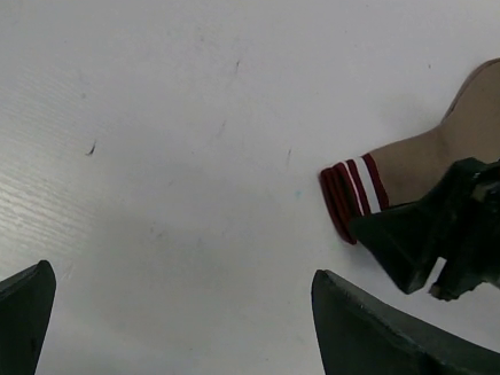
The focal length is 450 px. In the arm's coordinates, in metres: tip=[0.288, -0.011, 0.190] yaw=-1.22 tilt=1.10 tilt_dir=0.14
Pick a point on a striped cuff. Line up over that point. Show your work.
Striped cuff: at (353, 187)
Going straight down, the gripper lands at: (93, 290)
Offset right in the picture ≈ 0.215 m
Offset up in the picture ≈ 0.093 m
Picture right, in the arm's axes = (cos(yaw), sin(yaw)) = (cos(-1.22), sin(-1.22)) = (0.344, -0.939)
Picture up, in the arm's axes = (-sin(yaw), cos(yaw)) = (0.939, 0.344)
Move = offset right × picture right + offset up × picture up = 0.215 × (0.344, -0.939) + 0.093 × (0.939, 0.344) = (0.161, -0.170) m
Target = tip + move = (0.288, -0.011) + (0.161, -0.170) = (0.449, -0.181) m
Distance to move = √(0.161² + (-0.170)²) = 0.234 m
Lined up already (within 0.02 m)? 0.234 ≥ 0.02, so no
